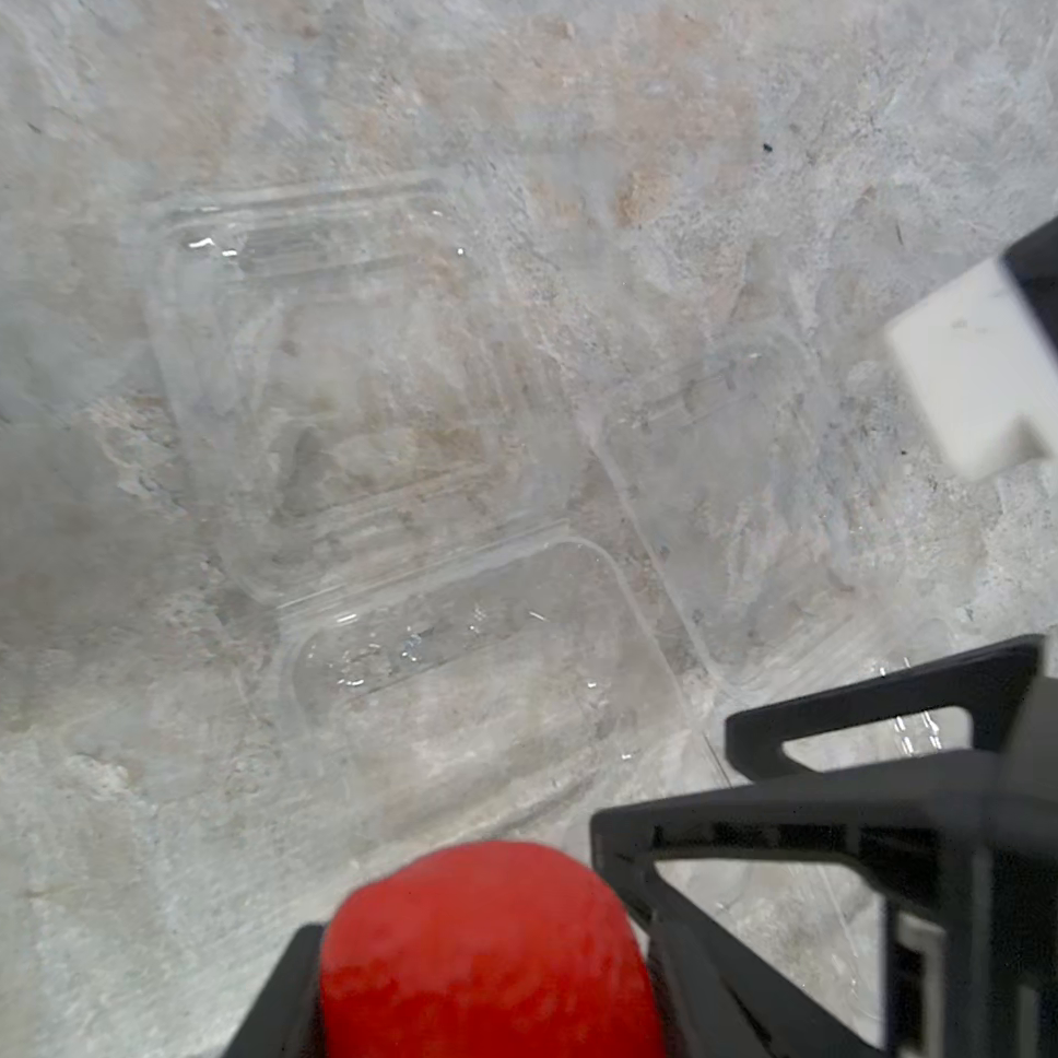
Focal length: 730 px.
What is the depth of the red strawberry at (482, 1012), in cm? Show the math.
Real size ~ 3.7 cm
Opposite edges: (324, 1012), (656, 1012)
Apparent size = 656 - 324 = 332 px
Distance = focal length * real size / apparent size = 730 * 3.7 / 332 = 8.1 cm
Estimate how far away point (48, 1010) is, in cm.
16.9
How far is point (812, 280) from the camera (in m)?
0.29
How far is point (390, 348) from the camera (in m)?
0.22
